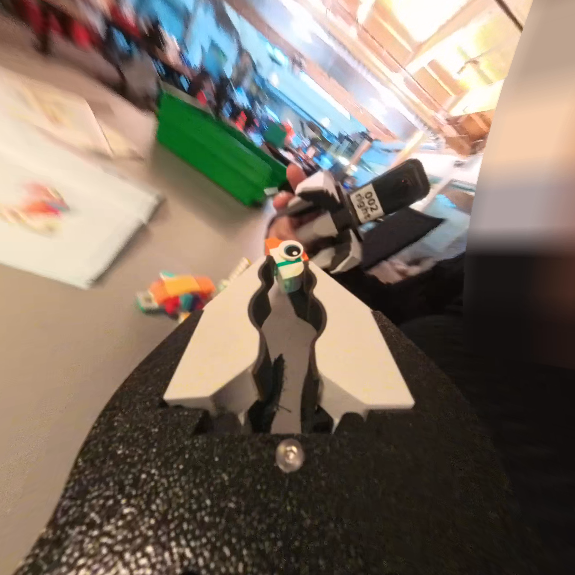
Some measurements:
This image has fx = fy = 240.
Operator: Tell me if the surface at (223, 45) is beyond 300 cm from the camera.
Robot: yep
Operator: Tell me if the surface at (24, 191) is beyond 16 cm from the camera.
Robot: yep
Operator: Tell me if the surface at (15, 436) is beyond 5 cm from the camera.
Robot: yep
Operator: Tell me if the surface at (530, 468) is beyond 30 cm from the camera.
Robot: nope
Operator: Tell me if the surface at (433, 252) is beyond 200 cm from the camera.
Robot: yep
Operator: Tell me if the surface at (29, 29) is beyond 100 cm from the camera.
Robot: yep
